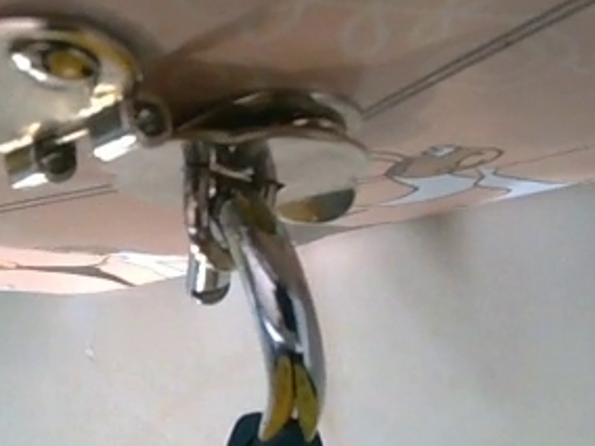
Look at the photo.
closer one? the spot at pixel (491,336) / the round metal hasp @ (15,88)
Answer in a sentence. Pretty sure it's the round metal hasp @ (15,88).
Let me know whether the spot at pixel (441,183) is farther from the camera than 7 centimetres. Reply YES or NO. YES.
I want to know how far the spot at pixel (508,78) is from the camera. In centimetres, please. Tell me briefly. Looks like 6.5 centimetres.
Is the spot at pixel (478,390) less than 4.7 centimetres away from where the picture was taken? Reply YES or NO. NO.
